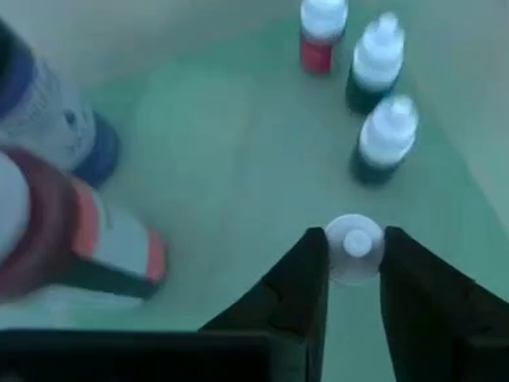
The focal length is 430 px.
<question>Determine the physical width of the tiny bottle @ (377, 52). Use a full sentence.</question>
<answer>The width across the tiny bottle @ (377, 52) works out to 0.7 in.</answer>
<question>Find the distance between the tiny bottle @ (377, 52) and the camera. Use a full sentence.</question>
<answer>From the viewpoint of this photo, the tiny bottle @ (377, 52) is 5.8 in away.</answer>
